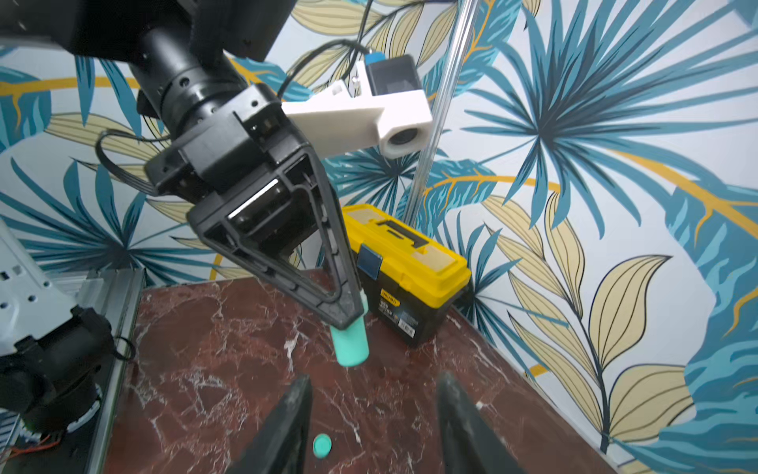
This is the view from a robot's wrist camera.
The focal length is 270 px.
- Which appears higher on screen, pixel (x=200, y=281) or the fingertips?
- Pixel (x=200, y=281)
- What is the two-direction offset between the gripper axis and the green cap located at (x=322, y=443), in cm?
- 7.7 centimeters left, 34.8 centimeters down
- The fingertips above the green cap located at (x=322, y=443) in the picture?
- Yes
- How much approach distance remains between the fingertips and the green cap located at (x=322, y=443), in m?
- About 0.160 meters
